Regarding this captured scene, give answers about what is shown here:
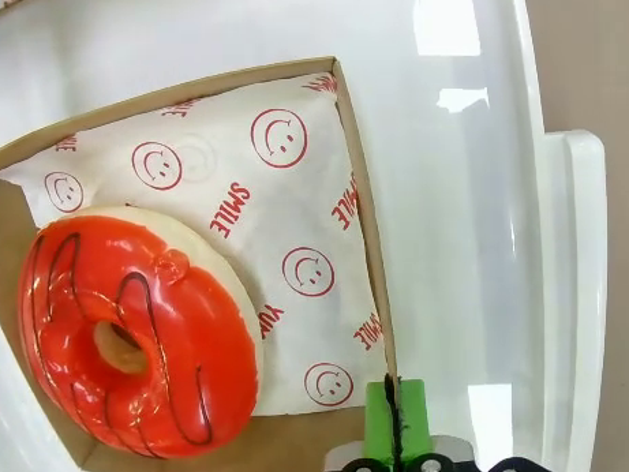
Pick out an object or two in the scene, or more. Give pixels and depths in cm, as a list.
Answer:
- red-glazed donut (134, 337): 14.3 cm
- brown cardboard tray (285, 434): 17.6 cm

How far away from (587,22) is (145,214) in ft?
0.494

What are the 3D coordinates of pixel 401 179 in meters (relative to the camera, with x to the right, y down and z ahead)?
(0.026, -0.017, 0.146)

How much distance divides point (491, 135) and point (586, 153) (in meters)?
0.029

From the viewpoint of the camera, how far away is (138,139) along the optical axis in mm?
157

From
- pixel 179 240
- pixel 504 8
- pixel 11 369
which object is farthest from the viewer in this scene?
pixel 11 369

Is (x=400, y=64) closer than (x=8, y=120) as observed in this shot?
Yes

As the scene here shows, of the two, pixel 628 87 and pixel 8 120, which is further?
pixel 8 120

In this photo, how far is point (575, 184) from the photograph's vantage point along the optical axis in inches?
4.74

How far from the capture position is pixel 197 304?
140mm

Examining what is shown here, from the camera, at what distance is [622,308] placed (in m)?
0.152

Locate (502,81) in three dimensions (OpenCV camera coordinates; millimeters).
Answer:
(53, -45, 129)

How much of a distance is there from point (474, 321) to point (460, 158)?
0.054 m

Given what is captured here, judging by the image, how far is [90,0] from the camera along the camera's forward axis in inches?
5.73

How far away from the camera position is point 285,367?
0.575 feet

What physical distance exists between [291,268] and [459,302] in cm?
5.6

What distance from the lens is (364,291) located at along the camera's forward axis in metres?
0.160

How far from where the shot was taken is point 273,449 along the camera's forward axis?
0.172 metres
